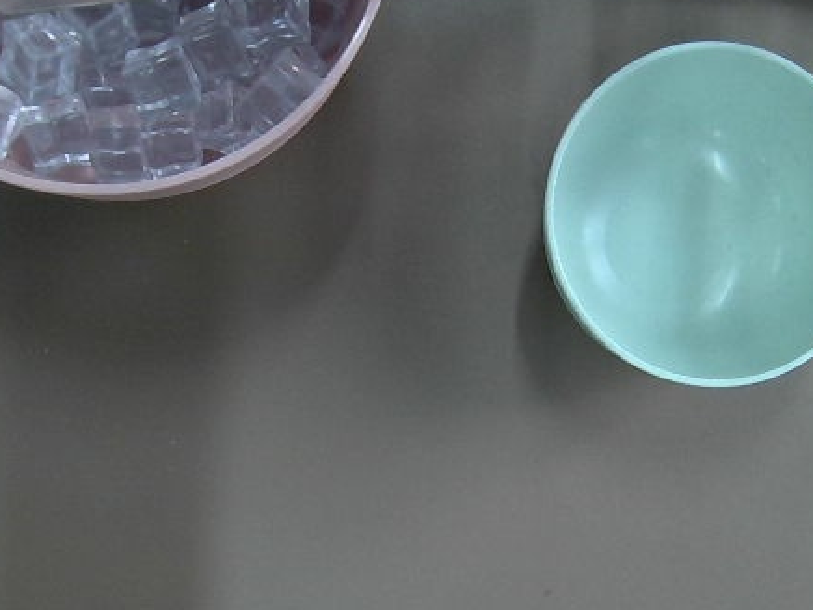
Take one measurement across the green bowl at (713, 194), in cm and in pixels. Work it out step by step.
True span ≈ 13.4 cm
Edges: (713, 43), (713, 385)
Span in pixels = 385 − 43 = 342 px
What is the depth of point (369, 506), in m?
0.381
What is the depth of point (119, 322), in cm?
37.3
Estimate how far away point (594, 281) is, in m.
0.378
